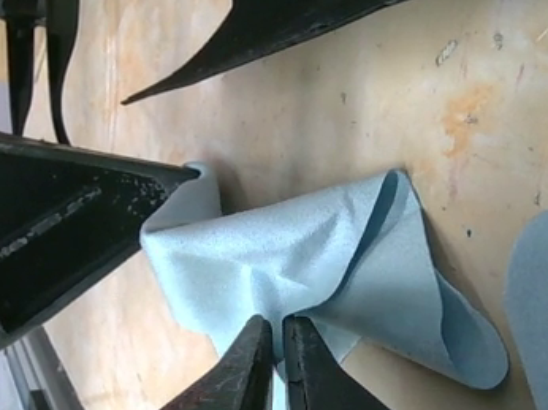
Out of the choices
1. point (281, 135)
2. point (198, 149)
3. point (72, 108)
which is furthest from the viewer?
point (72, 108)

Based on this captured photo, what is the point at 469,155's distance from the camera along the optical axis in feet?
0.390

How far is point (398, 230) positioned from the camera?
13.1 centimetres

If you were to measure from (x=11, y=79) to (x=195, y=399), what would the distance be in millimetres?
412

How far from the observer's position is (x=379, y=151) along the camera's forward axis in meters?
0.143

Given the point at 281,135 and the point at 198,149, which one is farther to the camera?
the point at 198,149

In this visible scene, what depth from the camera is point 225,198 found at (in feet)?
0.704

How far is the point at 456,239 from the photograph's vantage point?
0.398 feet

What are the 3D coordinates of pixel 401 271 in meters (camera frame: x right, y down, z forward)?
(0.026, 0.014, 0.127)

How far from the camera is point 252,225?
0.146m

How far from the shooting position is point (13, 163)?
0.190 meters

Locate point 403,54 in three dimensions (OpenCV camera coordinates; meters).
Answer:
(0.028, -0.033, 0.137)

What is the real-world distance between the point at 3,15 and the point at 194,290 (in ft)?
1.194

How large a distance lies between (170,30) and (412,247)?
0.564 feet

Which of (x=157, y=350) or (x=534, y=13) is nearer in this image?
(x=534, y=13)

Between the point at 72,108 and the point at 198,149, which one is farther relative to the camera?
the point at 72,108

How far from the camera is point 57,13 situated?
32.6 cm

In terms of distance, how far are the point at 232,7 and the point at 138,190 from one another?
6.7 cm

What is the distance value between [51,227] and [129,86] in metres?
0.133

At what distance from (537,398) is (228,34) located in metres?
0.138

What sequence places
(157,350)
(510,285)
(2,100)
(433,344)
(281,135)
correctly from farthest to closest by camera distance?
(2,100) > (157,350) > (281,135) > (433,344) > (510,285)

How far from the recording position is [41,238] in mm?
194

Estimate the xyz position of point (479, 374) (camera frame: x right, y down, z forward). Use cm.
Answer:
(3.8, 3.1, 11.2)
